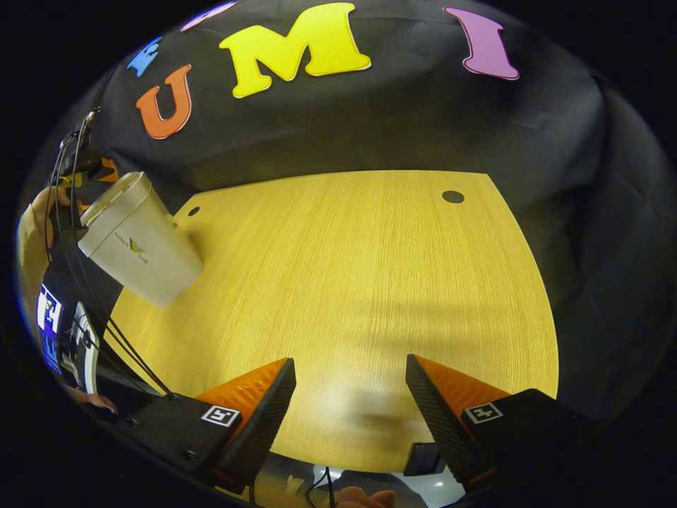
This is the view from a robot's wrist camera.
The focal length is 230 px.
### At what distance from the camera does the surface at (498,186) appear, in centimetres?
Looks like 55.6 cm.

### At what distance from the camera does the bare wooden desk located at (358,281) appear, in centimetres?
Looks like 38.5 cm.

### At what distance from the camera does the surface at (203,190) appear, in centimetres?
Looks like 77.9 cm.

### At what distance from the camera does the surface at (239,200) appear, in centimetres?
Looks like 69.5 cm.

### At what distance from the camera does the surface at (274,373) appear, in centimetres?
Looks like 11.9 cm.

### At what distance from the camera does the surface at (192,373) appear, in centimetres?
Looks like 30.8 cm.

